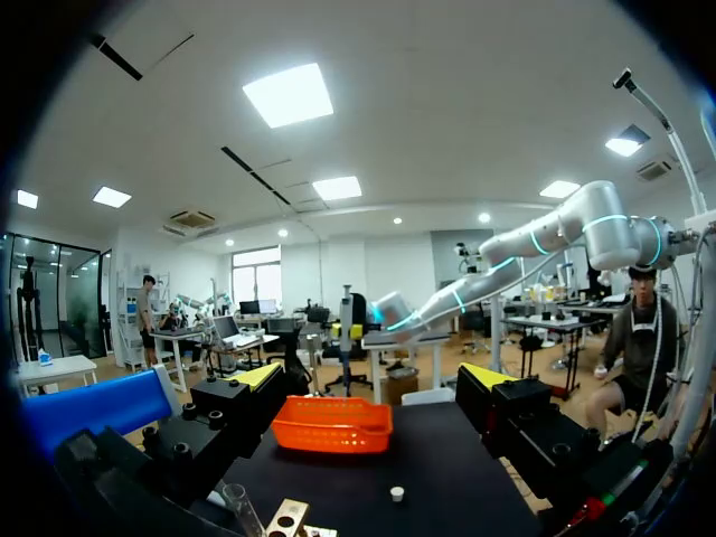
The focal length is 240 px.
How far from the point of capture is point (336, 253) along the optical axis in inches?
211.89

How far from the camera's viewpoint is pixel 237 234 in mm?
4275

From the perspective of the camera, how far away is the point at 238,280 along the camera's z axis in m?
5.462

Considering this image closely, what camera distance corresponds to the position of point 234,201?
119.21 inches

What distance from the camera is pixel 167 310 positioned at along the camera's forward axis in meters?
3.063

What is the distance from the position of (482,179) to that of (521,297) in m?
3.160

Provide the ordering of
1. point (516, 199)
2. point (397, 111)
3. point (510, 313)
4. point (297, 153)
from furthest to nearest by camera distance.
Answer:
point (510, 313), point (516, 199), point (297, 153), point (397, 111)

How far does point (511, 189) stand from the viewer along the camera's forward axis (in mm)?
3229

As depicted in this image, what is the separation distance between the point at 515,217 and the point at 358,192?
360.0 centimetres

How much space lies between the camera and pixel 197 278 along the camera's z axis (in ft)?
15.087

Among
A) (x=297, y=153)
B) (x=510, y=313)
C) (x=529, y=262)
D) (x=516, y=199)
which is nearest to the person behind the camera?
(x=297, y=153)

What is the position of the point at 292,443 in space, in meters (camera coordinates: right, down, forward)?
(-0.182, 0.386, 0.442)

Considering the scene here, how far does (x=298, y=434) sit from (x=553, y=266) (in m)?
6.992

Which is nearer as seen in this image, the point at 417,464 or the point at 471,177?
the point at 417,464

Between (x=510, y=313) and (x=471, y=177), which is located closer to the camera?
(x=471, y=177)

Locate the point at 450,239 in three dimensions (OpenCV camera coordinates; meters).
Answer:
(1.907, -0.949, 5.349)

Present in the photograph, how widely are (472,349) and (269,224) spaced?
14.202 ft

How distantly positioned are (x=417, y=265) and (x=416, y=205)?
1.765 m

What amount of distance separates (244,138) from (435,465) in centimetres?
257.4

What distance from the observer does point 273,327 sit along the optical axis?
501.9 cm

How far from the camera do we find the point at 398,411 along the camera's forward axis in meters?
0.652

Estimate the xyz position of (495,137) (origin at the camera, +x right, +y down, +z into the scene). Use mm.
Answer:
(1349, -1541, 1955)

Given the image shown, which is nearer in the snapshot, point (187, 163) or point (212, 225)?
point (187, 163)
